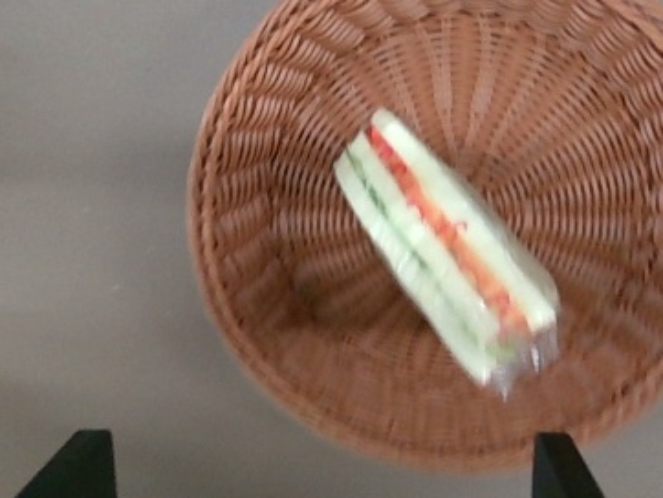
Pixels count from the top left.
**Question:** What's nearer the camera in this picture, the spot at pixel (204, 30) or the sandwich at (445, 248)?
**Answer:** The sandwich at (445, 248).

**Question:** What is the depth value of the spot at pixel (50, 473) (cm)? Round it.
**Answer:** 13 centimetres.

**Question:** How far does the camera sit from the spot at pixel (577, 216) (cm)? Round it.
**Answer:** 40 centimetres.

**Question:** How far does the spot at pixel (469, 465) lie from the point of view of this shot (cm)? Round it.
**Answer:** 41 centimetres.

